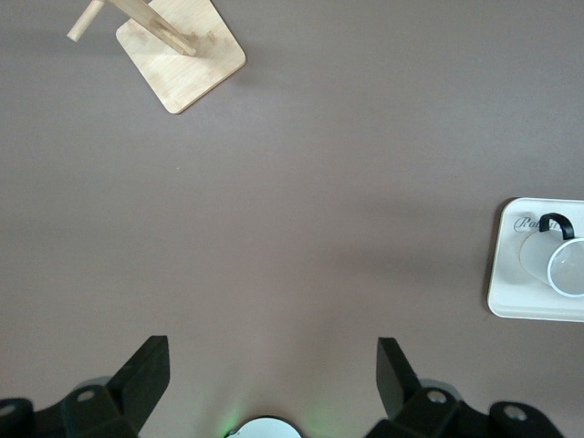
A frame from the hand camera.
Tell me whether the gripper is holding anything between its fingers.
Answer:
No, it's empty.
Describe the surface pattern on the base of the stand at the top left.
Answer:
Light wood grain
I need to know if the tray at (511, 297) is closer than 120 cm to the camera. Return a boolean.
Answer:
True
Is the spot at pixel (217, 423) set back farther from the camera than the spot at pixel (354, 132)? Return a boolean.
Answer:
True
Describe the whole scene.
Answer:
A plain grey-brown surface is seen from above, with two black gripper fingers reaching in at the bottom and a white rounded object between them. A wooden stand with pegs is at the top left, partly cut off. On the right, a white mug with a black handle rests on a white tray.
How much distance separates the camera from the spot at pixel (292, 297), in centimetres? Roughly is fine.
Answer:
66
